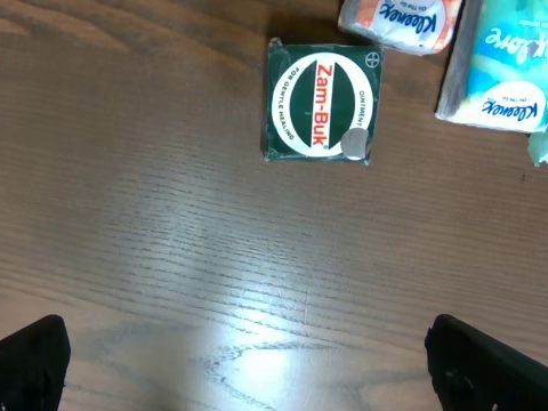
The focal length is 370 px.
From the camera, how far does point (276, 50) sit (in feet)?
0.642

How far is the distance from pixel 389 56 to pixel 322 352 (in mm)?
205

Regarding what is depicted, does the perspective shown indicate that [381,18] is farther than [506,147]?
No

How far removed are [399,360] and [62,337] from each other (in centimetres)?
25.3

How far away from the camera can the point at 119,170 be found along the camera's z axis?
0.232m

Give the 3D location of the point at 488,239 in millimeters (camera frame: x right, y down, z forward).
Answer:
(142, 22, 258)

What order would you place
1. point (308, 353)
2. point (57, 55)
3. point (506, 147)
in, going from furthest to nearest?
point (308, 353)
point (506, 147)
point (57, 55)

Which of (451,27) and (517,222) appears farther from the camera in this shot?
(517,222)

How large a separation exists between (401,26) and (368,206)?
0.348 ft

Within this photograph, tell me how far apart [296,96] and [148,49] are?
0.093m

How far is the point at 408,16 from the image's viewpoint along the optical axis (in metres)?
0.191

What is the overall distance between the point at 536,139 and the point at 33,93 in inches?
11.79

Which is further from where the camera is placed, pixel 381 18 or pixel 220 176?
pixel 220 176

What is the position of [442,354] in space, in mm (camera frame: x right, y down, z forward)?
(38, 34, 88)

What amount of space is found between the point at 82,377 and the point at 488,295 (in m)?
0.306

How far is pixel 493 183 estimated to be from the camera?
0.247 m

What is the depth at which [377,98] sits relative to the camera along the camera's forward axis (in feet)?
0.673

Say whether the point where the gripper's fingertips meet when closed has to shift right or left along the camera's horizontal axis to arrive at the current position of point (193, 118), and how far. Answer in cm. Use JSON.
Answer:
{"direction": "left", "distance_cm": 4.1}

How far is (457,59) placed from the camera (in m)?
0.209

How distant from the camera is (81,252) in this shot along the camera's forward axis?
0.810 feet

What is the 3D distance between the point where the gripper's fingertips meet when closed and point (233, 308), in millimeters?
175

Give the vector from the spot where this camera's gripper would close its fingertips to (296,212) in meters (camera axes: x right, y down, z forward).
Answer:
(0.023, -0.029, 0.151)

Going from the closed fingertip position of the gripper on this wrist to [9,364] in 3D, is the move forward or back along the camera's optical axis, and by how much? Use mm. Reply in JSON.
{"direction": "back", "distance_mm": 22}

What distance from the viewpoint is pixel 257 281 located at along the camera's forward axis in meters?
0.258

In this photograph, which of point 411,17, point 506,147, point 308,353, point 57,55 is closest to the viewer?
point 411,17

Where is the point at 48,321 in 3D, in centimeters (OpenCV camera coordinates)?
(-5.6, 2.9, 8.7)

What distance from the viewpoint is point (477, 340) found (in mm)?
78
